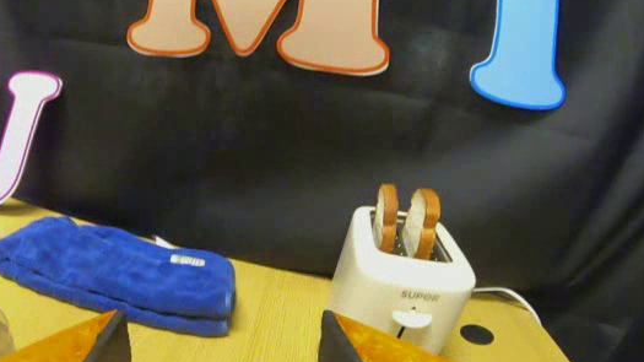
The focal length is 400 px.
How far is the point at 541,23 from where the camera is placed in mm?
484

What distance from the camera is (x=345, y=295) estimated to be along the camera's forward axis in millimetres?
373

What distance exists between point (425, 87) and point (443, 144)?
9.5cm

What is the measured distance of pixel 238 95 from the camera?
0.545m

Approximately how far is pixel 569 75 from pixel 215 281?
60.5 cm

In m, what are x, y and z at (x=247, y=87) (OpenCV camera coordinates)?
(-0.105, -0.151, 0.541)

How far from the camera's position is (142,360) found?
336 mm

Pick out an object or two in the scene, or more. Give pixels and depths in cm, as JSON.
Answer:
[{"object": "folded blue cloth", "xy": [114, 275], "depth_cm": 42.1}, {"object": "white toaster", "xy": [405, 275], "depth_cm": 33.1}]

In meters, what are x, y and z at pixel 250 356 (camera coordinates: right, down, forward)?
(-0.068, 0.220, 0.389)

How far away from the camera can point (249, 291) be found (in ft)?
1.725

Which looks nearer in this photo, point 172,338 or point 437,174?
point 172,338

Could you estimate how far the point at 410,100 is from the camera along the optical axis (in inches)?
21.24

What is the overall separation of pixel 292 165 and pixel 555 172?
1.350ft

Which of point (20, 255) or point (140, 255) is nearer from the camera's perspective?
point (20, 255)

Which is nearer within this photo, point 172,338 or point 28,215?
point 172,338

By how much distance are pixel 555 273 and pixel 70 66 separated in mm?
901

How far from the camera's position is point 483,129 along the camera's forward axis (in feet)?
1.776

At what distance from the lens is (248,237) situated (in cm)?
61.2
